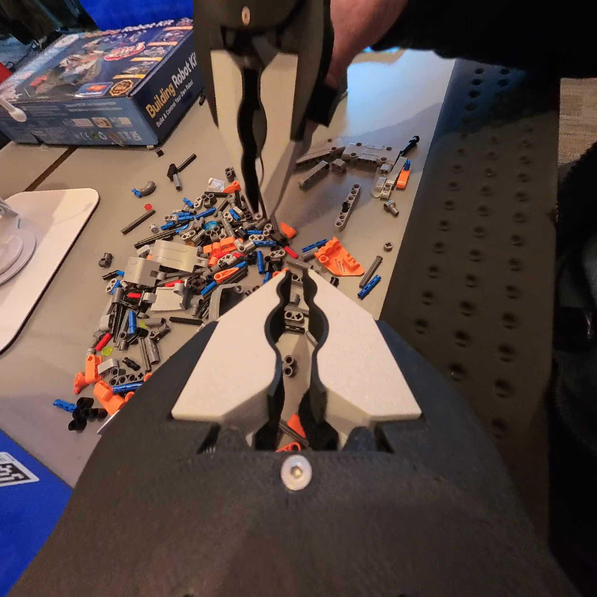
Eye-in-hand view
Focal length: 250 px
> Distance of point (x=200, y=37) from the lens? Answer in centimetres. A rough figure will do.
Its depth is about 16 centimetres.
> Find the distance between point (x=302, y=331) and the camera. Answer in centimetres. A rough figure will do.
About 19 centimetres.
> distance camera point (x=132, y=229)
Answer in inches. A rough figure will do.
That's 11 inches.
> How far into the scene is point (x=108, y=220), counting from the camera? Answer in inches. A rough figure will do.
It's about 12 inches away.
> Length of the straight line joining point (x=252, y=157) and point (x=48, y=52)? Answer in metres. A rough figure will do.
0.56 metres
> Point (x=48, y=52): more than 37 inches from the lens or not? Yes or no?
no
